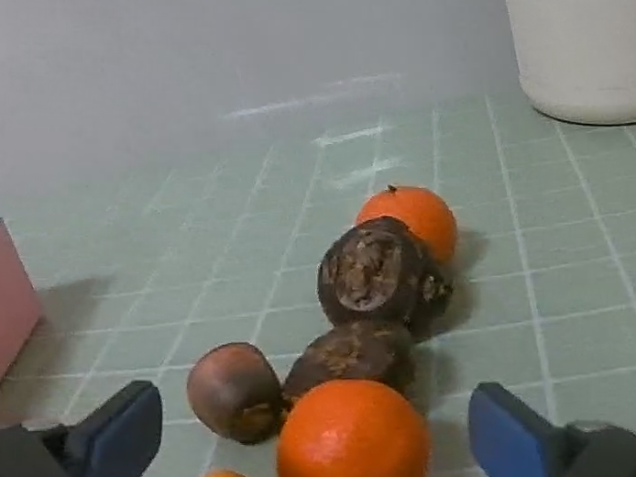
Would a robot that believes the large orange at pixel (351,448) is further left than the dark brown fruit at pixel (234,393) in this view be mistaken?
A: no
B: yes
B
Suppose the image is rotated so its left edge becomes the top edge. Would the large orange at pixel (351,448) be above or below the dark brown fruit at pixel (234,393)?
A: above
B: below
B
